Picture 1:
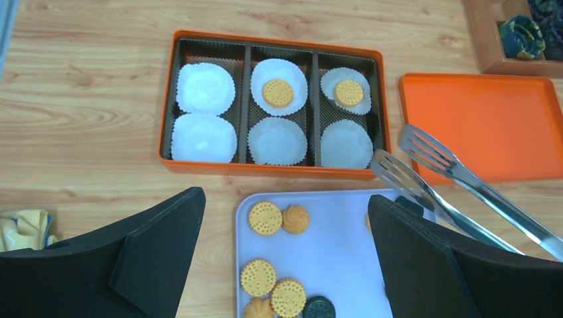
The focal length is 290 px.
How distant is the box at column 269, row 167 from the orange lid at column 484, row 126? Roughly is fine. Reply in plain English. Estimated: 0.41 meters.
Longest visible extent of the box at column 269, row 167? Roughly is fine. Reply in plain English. Best guess, 0.33 meters.
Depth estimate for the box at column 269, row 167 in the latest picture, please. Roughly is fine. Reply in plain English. 0.38 meters from the camera.
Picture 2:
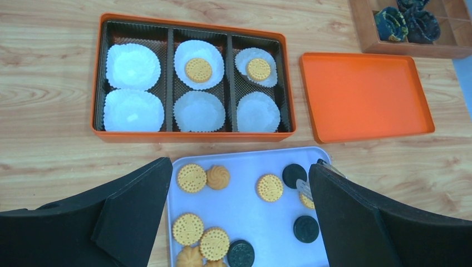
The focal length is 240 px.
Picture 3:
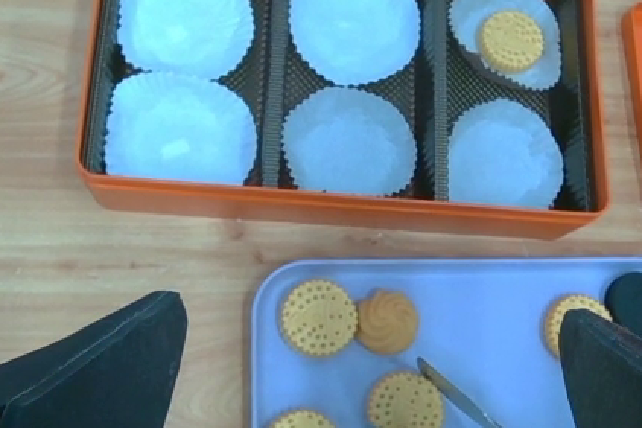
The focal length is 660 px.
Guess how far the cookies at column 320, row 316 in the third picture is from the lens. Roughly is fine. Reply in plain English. I'd say 0.40 meters.
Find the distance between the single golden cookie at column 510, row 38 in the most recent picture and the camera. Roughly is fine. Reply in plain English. It's about 0.46 meters away.
